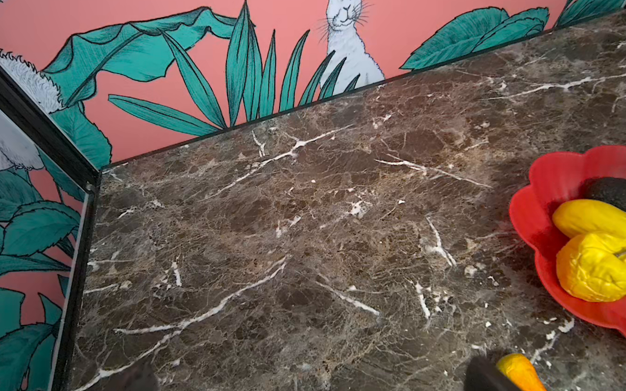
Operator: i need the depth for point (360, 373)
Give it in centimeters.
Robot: 33.7 cm or so.
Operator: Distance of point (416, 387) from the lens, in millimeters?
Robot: Roughly 323 mm.
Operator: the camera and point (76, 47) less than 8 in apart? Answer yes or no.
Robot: no
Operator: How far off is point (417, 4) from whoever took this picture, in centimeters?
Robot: That's 55.9 cm.
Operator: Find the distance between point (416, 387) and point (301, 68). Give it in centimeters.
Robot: That's roughly 49.2 cm.
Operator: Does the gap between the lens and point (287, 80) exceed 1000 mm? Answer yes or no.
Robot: no
